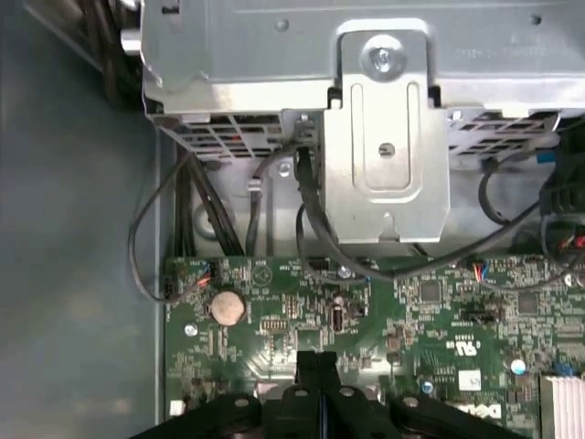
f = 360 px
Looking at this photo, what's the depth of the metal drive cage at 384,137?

Looking through the camera, the metal drive cage at 384,137 is about 14.1 centimetres away.

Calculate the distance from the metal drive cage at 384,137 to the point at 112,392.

The distance separating the metal drive cage at 384,137 and the point at 112,392 is roughly 16.4 centimetres.

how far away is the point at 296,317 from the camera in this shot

Measured from the camera, the point at 296,317 is 22.0 centimetres away.

